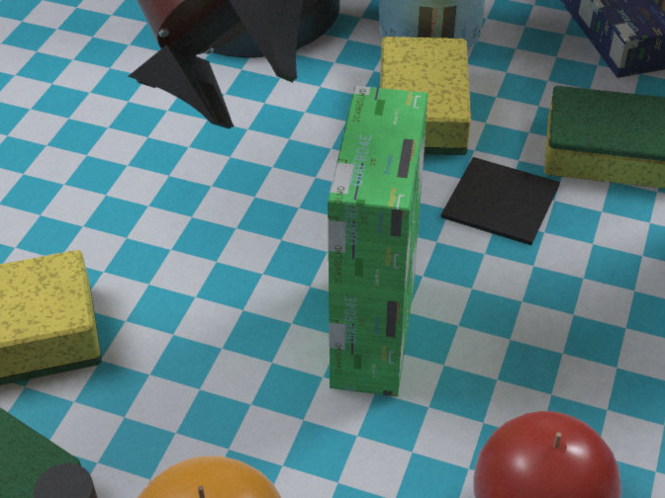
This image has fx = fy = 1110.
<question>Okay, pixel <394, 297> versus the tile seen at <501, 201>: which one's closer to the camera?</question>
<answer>Pixel <394, 297></answer>
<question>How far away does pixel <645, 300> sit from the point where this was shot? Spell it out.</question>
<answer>Seventy centimetres</answer>
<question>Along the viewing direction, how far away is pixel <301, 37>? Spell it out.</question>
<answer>Eighty-eight centimetres</answer>
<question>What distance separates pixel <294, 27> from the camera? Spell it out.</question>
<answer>Fifty-three centimetres</answer>
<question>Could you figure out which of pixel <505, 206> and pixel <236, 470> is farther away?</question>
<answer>Pixel <505, 206></answer>
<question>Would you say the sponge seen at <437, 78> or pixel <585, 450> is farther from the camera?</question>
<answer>The sponge seen at <437, 78></answer>
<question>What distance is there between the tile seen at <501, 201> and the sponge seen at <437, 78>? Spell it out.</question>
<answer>Eleven centimetres</answer>
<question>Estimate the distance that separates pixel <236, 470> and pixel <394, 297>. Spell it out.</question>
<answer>Twelve centimetres</answer>
